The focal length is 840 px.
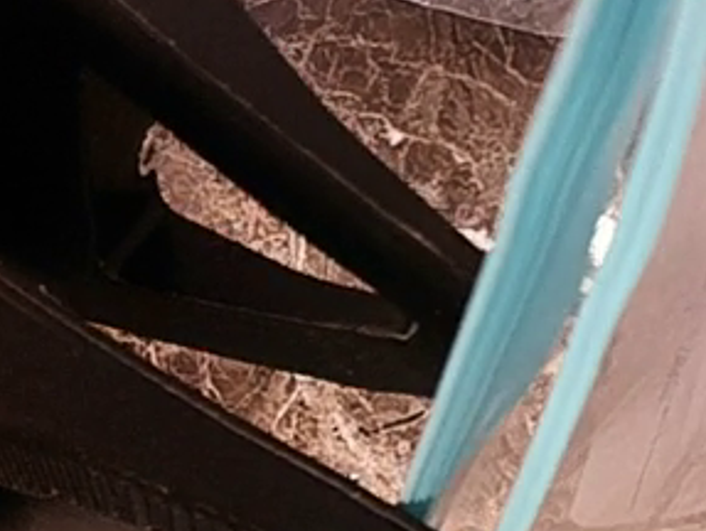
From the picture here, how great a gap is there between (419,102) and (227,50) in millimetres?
251

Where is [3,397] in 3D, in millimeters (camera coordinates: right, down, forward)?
(-25, 10, 57)

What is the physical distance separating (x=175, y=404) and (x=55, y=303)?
0.039 feet

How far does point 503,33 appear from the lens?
1.049 ft

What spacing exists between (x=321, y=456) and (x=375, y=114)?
0.452 feet

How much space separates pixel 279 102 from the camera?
0.283 ft

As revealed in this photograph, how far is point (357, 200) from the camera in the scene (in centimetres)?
8.6

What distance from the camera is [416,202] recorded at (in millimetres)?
89

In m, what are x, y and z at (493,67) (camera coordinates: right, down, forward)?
(0.054, -0.077, 0.317)

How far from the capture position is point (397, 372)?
10.2 cm

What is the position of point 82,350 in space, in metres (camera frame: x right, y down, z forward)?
(-0.020, 0.007, 0.062)

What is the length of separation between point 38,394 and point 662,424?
222mm

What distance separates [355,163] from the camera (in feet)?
0.29

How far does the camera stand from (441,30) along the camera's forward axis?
1.104 feet

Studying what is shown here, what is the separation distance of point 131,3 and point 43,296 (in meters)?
0.04

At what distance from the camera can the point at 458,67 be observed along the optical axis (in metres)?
0.33

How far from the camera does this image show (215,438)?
0.06 meters
